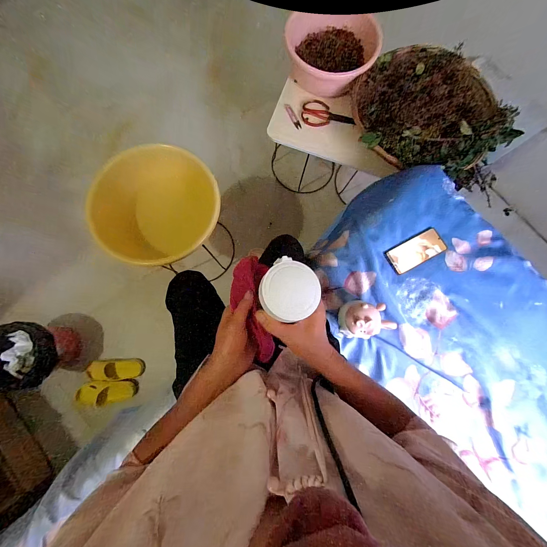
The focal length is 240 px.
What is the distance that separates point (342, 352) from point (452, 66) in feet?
3.13

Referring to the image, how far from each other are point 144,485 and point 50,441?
1.31 meters

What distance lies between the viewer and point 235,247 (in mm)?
1283

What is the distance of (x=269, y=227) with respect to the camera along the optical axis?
4.245 ft

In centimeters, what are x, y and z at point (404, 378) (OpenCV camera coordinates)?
(34.2, 27.4, 62.6)

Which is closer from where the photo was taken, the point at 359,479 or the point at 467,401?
the point at 359,479

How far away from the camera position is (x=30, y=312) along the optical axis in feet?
3.93

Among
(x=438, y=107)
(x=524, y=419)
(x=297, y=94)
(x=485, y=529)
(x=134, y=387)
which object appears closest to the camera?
(x=485, y=529)

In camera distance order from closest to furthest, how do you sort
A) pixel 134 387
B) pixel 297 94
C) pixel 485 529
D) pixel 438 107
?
pixel 485 529
pixel 438 107
pixel 297 94
pixel 134 387

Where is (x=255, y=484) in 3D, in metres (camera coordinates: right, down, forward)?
(-0.016, 0.190, 0.216)

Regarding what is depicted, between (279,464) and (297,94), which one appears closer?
(279,464)

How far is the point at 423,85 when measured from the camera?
0.74 m

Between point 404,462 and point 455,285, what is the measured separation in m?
0.56

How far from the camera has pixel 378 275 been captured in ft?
2.13

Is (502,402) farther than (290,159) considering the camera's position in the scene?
No

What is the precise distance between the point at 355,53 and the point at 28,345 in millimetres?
1677

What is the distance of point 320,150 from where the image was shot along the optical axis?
0.86m

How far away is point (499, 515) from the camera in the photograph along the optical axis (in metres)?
0.19

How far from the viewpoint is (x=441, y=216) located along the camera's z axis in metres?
0.69

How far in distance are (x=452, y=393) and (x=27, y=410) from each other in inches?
62.13

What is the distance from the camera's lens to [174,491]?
21.6 centimetres

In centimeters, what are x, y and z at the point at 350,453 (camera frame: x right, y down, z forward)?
(7.8, 18.3, 24.3)

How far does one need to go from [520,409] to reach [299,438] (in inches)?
27.74
